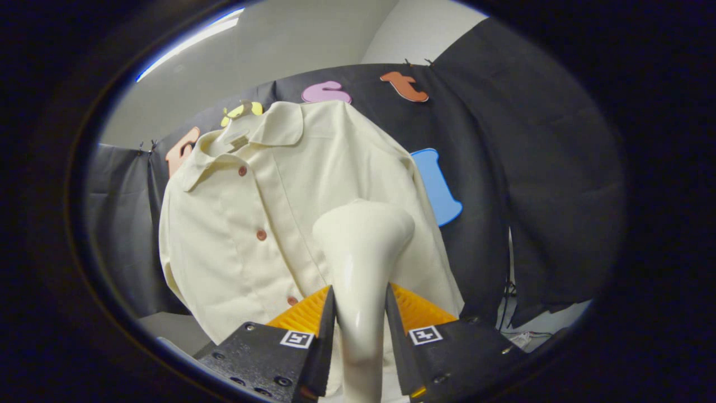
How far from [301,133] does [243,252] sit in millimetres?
198

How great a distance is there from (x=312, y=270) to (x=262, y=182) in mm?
135

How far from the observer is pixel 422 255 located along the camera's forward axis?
0.659ft

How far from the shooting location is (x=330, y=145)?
0.232m

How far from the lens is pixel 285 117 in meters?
0.235

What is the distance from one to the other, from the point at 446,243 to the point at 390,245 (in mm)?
511

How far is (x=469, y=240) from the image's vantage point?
0.571 metres

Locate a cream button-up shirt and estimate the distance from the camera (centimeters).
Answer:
[246,212], 18.9 centimeters

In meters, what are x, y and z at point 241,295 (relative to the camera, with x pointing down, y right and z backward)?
(0.120, -0.146, -0.163)

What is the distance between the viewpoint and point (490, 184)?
1.983 ft

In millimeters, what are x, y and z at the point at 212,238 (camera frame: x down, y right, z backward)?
(43, -192, -175)

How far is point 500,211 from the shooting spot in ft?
2.017

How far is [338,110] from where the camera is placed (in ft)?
0.851

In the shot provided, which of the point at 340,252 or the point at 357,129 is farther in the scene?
the point at 357,129

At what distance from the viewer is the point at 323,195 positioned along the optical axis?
0.688 feet

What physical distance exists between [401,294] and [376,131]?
0.237m

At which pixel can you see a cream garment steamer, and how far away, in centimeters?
(360, 241), 13.6 centimeters

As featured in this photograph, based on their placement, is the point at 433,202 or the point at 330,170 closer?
the point at 330,170

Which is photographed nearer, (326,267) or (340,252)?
(340,252)
